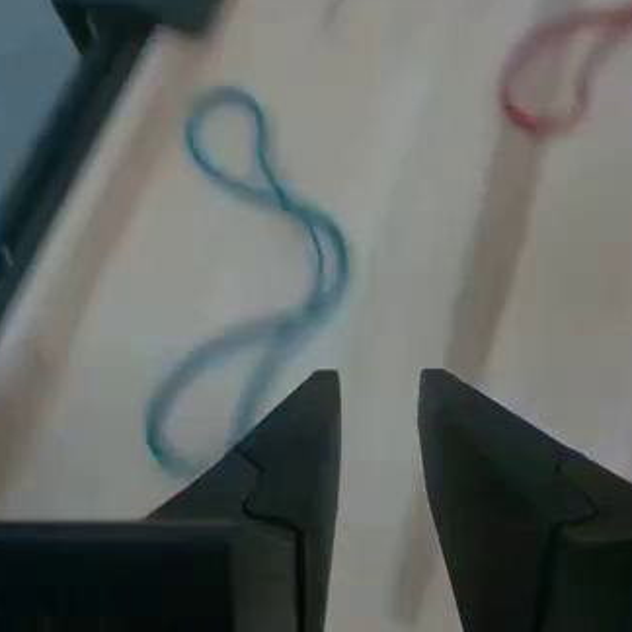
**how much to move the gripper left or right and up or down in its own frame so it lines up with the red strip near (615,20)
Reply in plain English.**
The in-plane displacement from the gripper axis to the red strip near (615,20) amounts to 3.6 in right and 2.6 in up.

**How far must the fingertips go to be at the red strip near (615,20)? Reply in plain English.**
Right now, the red strip near (615,20) is 7.1 in from the gripper tips.

